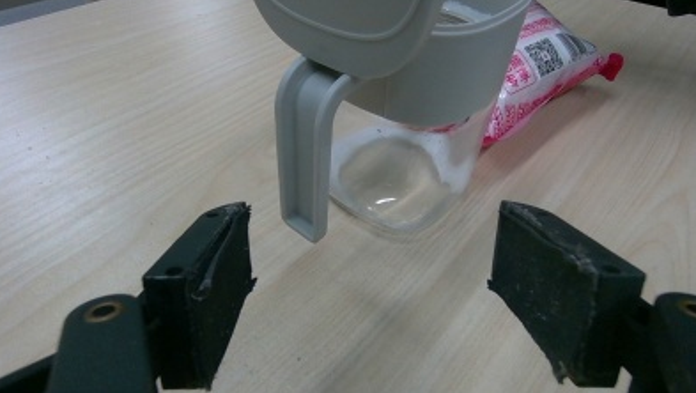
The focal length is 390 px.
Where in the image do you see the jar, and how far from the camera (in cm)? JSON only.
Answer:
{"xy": [401, 174], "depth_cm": 22.4}

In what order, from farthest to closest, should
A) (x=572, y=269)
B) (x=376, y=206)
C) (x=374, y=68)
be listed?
(x=376, y=206) → (x=374, y=68) → (x=572, y=269)

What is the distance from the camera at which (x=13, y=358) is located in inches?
5.80

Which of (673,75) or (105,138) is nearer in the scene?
(105,138)

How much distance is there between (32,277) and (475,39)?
0.211 metres

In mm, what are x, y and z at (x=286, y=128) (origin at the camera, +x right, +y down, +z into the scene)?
(-22, -24, 134)

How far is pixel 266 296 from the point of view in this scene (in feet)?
0.555

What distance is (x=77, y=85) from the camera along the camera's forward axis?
0.287 m

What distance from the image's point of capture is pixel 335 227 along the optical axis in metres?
0.197

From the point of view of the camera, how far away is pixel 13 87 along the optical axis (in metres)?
0.284

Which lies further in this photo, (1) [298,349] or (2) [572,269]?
(1) [298,349]

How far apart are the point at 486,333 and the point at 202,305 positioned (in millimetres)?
129

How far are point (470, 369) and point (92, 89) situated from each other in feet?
1.021

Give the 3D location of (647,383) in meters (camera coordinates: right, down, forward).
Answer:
(0.048, 0.030, 0.061)

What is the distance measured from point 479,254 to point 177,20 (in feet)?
1.186

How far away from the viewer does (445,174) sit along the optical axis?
21.7cm

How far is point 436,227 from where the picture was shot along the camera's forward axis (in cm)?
19.8

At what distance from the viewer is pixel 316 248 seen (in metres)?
0.187
